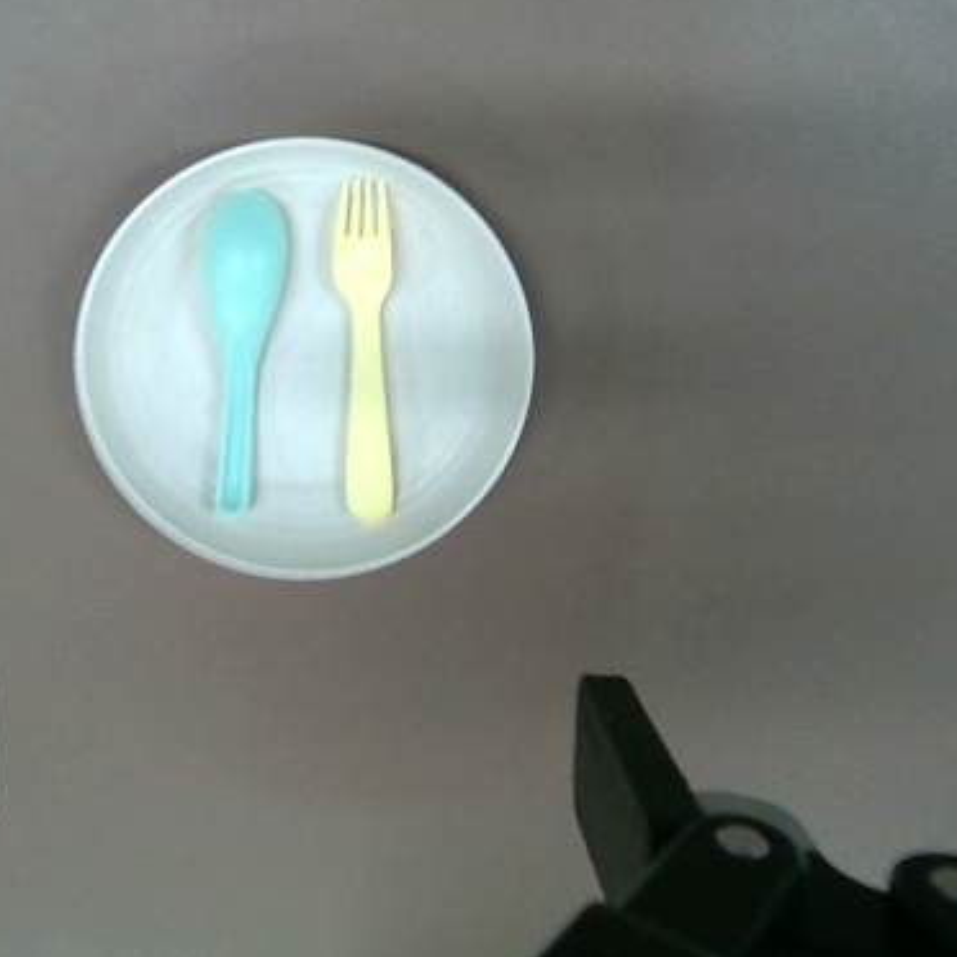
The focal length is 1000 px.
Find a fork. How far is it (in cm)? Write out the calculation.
Position in the image: (361, 346)
Edge pixels: (364, 178), (364, 520)
Apparent size = 520 - 178 = 342 px
Physical size ≈ 15.8 cm
Depth = focal length * physical size / apparent size = 1000 * 15.8 / 342 = 46.2 cm
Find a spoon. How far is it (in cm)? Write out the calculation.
Position in the image: (240, 330)
Edge pixels: (246, 189), (246, 508)
Apparent size = 508 - 189 = 319 px
Physical size ≈ 14.5 cm
Depth = focal length * physical size / apparent size = 1000 * 14.5 / 319 = 45.5 cm
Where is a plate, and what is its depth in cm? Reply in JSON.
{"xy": [448, 340], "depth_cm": 45.4}
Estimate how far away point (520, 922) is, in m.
0.544
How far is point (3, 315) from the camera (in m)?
0.446
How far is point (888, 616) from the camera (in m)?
0.499
